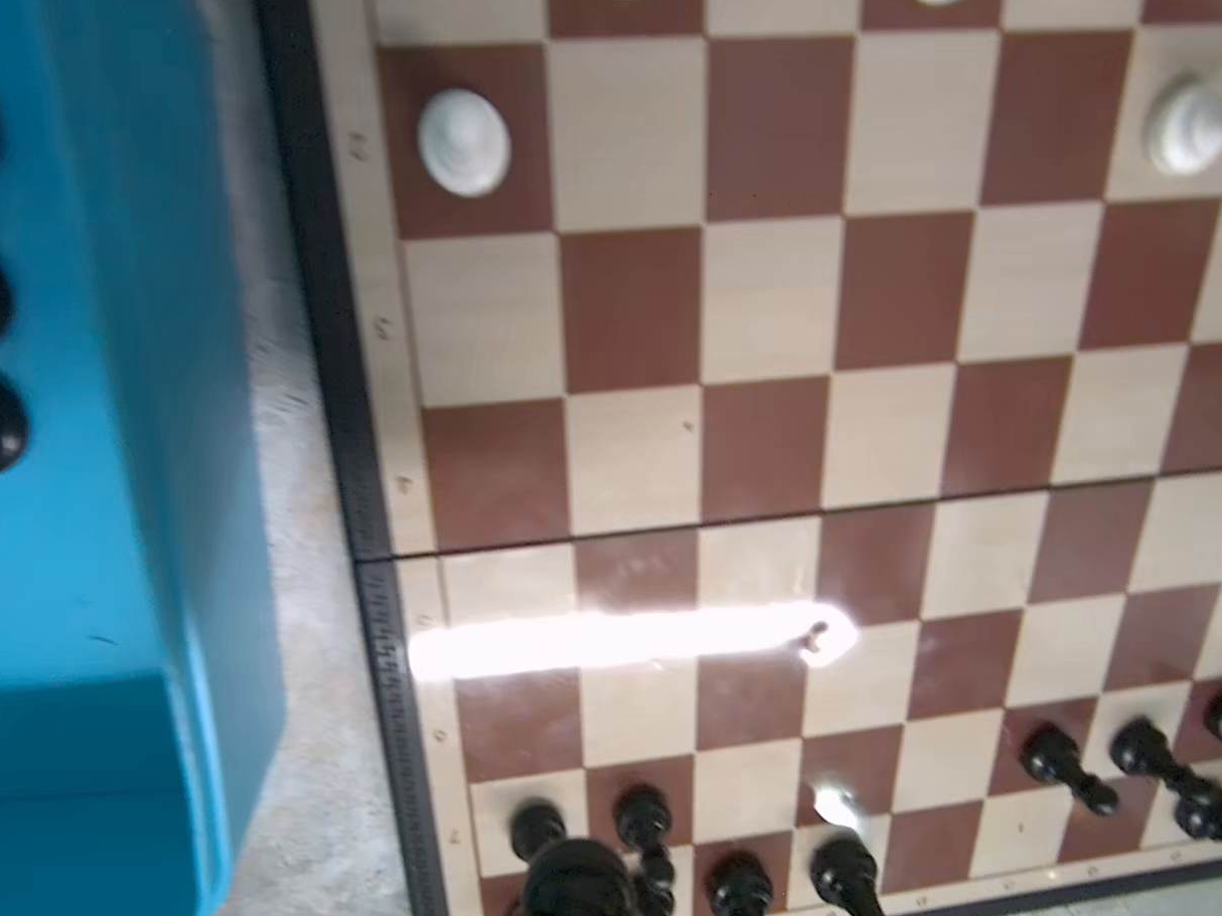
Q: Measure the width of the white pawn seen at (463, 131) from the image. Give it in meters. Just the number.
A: 0.017
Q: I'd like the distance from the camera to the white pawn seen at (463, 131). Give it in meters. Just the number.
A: 0.124
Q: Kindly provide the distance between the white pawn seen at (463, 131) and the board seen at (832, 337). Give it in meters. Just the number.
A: 0.089
